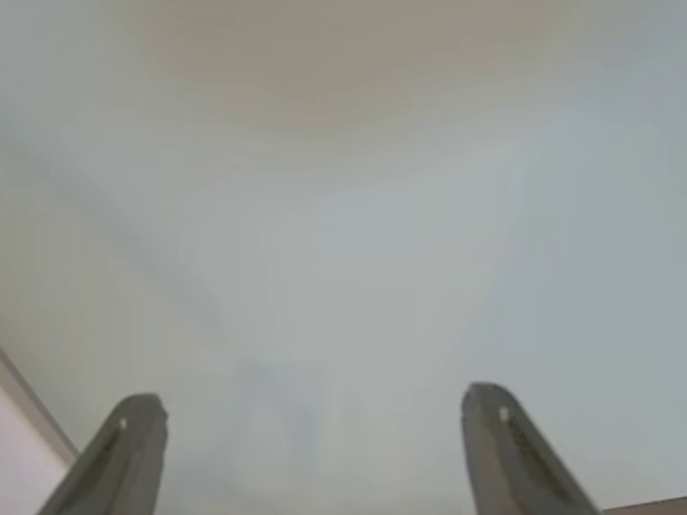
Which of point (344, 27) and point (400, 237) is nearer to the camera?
point (344, 27)

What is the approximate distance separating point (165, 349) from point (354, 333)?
0.07 metres

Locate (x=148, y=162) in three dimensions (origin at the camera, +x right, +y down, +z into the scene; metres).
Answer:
(-0.054, -0.026, 0.201)

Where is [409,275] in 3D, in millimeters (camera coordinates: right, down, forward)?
(22, 7, 247)

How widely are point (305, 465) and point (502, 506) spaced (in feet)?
0.84

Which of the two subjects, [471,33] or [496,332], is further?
[496,332]

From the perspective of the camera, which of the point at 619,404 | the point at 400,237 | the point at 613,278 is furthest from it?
the point at 619,404

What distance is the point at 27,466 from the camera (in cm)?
30.1

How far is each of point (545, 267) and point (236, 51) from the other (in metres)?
0.13

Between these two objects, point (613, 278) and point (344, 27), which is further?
point (613, 278)

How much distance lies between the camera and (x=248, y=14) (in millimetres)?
176

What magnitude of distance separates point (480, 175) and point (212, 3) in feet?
0.30

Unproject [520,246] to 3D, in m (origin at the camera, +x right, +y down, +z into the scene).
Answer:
(0.059, -0.003, 0.245)

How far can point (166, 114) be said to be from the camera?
0.628ft

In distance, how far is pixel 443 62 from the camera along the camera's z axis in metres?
0.19

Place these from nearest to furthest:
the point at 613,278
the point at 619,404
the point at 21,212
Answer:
the point at 21,212, the point at 613,278, the point at 619,404

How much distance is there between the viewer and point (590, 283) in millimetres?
263

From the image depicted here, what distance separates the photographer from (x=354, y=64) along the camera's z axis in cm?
18.9

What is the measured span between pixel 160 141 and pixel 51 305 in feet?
0.25

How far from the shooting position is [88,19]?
0.17 metres

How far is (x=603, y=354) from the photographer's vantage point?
29.5 centimetres

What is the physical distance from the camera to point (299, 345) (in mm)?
265

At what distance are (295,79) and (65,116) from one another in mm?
61
